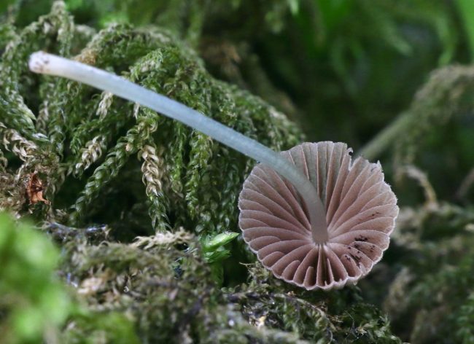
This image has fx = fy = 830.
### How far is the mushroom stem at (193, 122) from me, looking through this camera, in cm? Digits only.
7.9

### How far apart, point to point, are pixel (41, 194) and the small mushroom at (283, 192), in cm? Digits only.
2.5

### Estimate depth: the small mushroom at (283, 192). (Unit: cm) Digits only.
8.9

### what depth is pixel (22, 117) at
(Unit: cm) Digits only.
9.0

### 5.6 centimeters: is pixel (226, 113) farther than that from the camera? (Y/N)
Y

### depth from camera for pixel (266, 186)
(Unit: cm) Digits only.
8.8

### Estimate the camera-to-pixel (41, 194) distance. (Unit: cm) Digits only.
8.5

